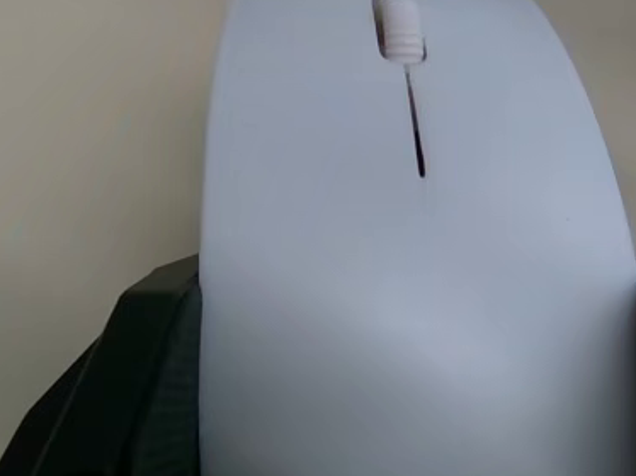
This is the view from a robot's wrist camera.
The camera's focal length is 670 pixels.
How much distance separates the camera from the surface at (453, 187)? -> About 8 cm
In this image, is the surface at (454, 337) over 6 cm away from the camera? -> Yes
Could you work out the distance between the surface at (267, 194) and the surface at (427, 388)? -> About 3 cm
If you measured straight from the surface at (414, 444) to the surface at (453, 187) with a ruler, what would you get? -> About 3 cm
What distance is the surface at (267, 194) from the camera at? -> About 8 cm
Please tell me the depth of the surface at (568, 242) as seen from the camera. -> About 8 cm
